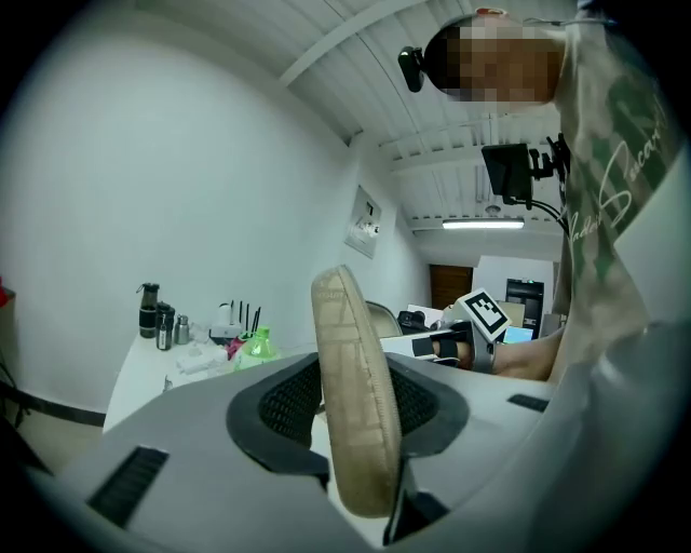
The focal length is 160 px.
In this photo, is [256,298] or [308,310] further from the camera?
[308,310]

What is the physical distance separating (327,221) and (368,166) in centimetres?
78.1

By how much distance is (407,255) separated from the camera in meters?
3.17

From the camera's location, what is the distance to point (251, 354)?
1.037 feet

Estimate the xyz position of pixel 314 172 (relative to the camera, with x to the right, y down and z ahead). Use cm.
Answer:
(-25.5, -87.2, 122.7)

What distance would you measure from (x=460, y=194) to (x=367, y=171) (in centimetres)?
160.7

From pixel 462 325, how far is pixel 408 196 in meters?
2.86

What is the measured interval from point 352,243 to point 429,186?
5.658 ft

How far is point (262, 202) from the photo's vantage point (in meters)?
0.95

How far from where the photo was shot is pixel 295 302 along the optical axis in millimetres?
1189

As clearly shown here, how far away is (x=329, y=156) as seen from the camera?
52.16 inches

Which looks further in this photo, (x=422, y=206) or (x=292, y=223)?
(x=422, y=206)

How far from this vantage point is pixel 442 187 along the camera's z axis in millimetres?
2012

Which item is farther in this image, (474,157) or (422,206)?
(422,206)

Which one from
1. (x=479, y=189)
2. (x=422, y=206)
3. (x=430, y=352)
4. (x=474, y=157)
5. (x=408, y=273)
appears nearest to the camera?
(x=430, y=352)

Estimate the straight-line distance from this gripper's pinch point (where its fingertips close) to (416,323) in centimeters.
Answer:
168.8

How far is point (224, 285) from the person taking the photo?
2.709 ft

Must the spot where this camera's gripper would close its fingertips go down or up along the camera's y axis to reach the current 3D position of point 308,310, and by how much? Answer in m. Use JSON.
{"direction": "down", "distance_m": 0.225}

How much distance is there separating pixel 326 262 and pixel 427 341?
1177mm

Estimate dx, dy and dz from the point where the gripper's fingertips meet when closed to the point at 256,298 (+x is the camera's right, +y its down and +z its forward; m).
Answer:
(-0.580, 0.095, 0.864)

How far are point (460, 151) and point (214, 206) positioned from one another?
7.462 ft

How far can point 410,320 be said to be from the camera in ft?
5.20

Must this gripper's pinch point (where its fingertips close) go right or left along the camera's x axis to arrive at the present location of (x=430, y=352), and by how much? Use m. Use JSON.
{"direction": "right", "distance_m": 0.072}

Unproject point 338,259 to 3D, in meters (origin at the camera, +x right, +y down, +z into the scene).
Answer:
(-0.053, -0.128, 1.296)

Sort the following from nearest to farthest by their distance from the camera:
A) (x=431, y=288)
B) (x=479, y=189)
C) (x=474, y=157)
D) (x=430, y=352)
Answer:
(x=430, y=352), (x=474, y=157), (x=479, y=189), (x=431, y=288)

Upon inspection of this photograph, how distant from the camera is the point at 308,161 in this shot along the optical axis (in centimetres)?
116.7

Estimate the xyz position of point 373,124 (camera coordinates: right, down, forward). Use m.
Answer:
(0.296, -1.604, 1.351)
